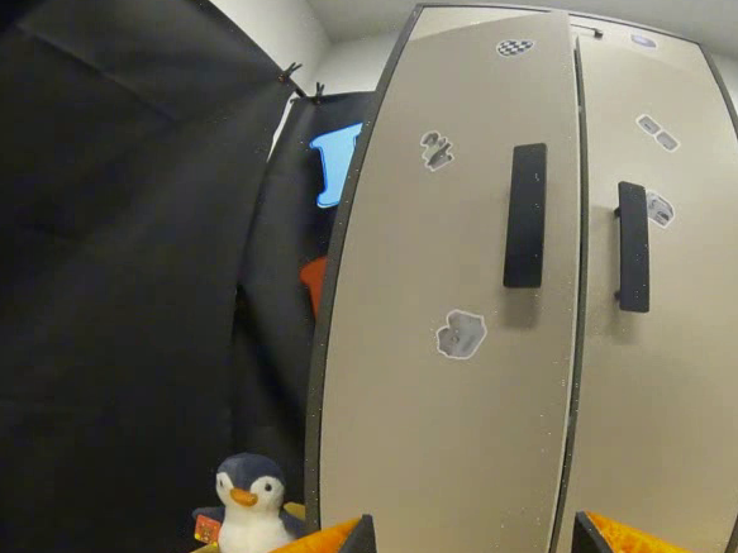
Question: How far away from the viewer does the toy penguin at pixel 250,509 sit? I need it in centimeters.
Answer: 48.1

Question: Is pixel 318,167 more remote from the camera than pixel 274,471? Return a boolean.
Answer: true

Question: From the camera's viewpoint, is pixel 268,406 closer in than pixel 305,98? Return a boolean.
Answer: true

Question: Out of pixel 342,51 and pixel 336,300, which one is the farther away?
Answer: pixel 342,51

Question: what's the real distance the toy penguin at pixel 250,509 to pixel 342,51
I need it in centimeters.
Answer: 212.3

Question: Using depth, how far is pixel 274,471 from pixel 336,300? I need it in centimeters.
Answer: 33.3

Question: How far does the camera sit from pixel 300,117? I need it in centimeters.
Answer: 111.9

